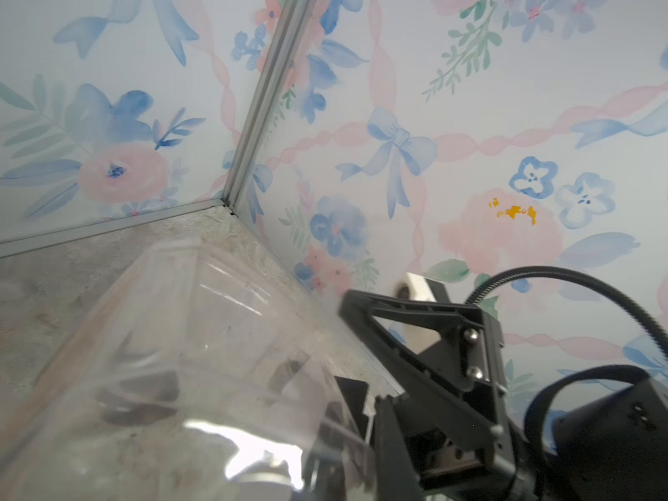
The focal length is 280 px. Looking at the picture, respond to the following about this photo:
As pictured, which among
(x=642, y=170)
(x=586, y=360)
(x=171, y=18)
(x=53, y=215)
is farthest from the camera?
(x=53, y=215)

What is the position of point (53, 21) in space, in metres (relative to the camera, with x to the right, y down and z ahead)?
(-0.307, -0.236, 0.338)

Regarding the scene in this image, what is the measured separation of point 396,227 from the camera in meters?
0.562

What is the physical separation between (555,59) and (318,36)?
39.5 centimetres

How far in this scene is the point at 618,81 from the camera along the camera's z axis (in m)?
0.339

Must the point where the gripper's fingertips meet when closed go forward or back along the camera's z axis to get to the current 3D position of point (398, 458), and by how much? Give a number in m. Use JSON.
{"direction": "back", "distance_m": 0.027}

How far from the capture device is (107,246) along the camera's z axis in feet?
1.635

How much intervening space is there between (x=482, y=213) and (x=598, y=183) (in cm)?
15.7

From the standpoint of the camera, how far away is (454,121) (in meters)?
0.454

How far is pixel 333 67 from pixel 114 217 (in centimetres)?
49.0

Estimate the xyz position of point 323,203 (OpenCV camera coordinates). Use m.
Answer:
(-0.022, -0.097, 0.634)

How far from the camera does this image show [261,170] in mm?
697

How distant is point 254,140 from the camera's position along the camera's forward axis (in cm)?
65.0

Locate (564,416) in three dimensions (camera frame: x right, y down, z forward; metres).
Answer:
(0.125, 0.084, 0.140)

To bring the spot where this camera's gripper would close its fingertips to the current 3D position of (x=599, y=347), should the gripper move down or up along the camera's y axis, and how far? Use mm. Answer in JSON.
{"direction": "down", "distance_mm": 99}

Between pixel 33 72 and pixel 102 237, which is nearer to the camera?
pixel 33 72

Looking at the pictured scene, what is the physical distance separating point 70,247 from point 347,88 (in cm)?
52.3

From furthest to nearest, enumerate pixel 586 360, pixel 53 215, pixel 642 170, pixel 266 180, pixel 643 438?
pixel 266 180, pixel 53 215, pixel 586 360, pixel 642 170, pixel 643 438

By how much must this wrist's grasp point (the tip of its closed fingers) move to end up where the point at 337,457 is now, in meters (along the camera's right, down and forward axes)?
(-0.005, 0.047, 0.048)

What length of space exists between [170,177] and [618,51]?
0.741 meters

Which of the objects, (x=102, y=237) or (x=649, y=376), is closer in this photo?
(x=649, y=376)

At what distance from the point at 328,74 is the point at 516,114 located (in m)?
0.342

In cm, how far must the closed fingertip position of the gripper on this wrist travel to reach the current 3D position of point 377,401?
3.6

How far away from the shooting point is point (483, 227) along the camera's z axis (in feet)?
1.558

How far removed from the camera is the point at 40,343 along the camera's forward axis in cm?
37.6

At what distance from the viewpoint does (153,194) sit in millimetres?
589

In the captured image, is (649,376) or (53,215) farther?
(53,215)
